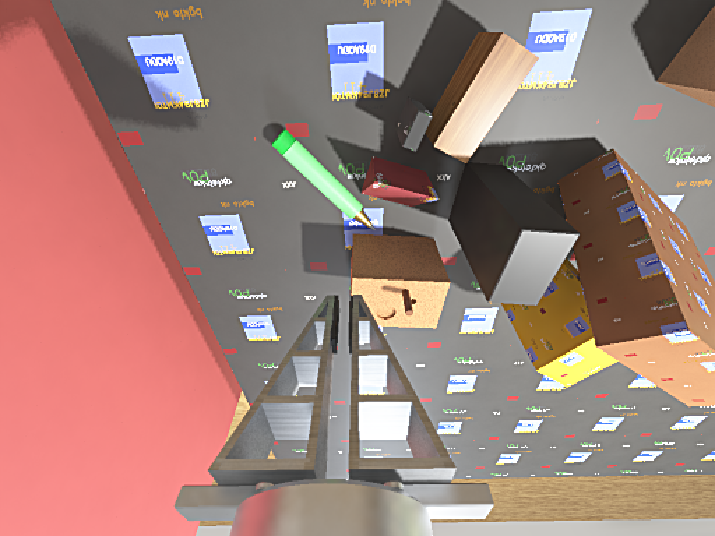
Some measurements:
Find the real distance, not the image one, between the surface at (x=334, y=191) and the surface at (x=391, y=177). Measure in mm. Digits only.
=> 61
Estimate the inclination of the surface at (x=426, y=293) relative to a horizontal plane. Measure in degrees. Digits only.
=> 0
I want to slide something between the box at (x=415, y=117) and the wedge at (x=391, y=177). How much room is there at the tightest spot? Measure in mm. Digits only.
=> 28
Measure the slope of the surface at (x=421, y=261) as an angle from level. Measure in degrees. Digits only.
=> 90
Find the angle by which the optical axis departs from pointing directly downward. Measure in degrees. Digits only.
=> 37
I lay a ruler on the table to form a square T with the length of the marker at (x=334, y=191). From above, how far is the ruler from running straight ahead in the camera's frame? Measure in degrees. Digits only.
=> 47
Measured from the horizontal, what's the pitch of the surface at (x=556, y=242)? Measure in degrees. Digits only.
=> 0
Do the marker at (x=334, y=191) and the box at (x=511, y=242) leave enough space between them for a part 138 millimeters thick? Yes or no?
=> No
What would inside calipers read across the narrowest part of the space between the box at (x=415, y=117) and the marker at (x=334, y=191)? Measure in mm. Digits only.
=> 69
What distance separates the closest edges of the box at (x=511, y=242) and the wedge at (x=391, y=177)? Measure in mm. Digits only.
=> 36
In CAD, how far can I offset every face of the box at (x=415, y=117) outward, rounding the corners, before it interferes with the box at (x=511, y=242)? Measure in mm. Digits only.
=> 64
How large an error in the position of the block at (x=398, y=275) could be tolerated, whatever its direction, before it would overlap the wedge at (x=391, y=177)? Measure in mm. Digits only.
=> 36
